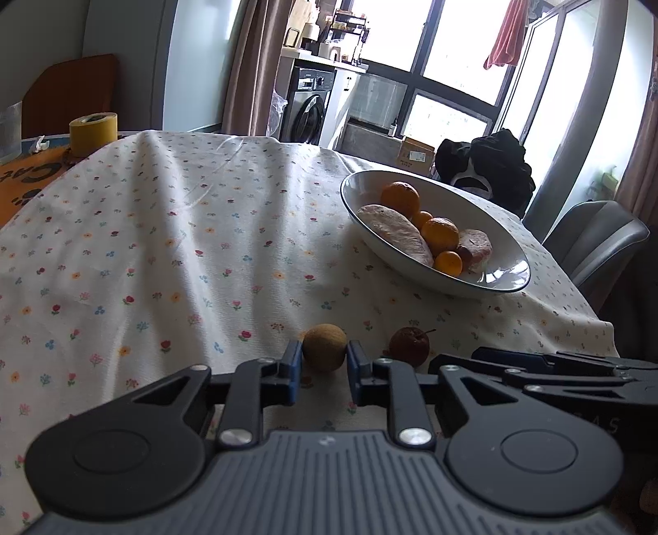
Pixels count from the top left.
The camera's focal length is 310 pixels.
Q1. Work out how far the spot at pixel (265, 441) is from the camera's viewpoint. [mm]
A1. 58

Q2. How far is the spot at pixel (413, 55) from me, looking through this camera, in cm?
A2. 210.1

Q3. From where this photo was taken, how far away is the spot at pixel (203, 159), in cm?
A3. 35.2

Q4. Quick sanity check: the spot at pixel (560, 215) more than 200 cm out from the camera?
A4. no

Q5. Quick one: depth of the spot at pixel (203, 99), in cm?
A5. 87.3

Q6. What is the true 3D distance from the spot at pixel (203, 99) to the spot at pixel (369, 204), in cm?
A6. 90.2

